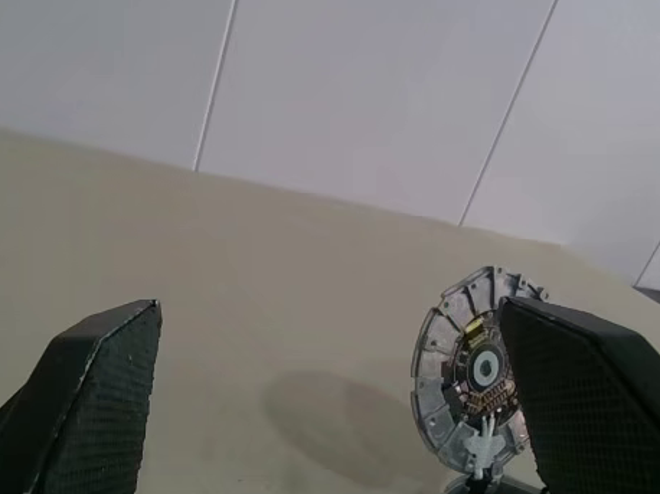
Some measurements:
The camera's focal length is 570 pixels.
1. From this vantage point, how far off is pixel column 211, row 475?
~23.6 cm
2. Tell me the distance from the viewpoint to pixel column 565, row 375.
~8.3 cm
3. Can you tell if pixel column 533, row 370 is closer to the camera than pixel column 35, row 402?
no
